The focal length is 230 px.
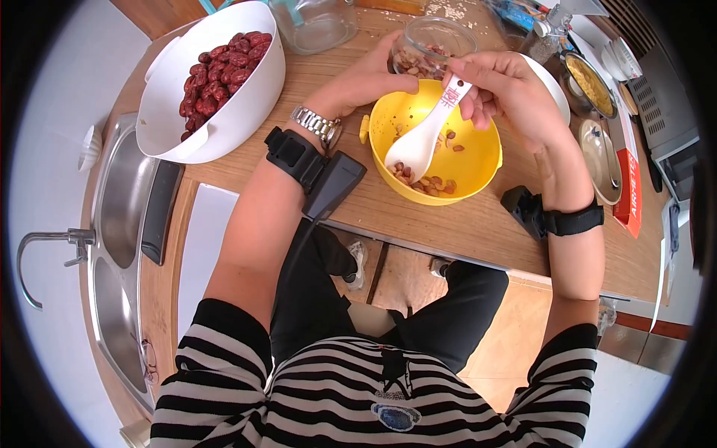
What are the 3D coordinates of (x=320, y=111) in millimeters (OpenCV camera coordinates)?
(-34, -97, 195)

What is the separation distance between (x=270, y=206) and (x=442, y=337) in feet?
1.362

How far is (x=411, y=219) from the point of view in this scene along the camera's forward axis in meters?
0.240

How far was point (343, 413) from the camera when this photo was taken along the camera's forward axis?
0.142 metres

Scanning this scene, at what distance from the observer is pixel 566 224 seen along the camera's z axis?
0.483 feet

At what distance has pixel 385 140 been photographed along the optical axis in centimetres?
24.5

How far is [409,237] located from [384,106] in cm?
14.2

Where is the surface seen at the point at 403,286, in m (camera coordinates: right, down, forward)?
(0.196, 0.301, 0.956)

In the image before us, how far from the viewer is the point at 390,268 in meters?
0.966

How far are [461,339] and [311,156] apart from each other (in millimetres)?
460

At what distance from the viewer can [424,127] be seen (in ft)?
0.624

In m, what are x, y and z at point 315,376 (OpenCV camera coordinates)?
(-0.040, 0.153, 0.180)

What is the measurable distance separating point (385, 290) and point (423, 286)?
0.171 meters

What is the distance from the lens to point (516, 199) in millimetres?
196

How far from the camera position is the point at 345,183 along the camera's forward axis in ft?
0.692

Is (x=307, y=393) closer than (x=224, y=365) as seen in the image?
No

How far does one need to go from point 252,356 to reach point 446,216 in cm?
23.0

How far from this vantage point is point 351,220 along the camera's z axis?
0.242 meters

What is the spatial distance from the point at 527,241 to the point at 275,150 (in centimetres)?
29.7
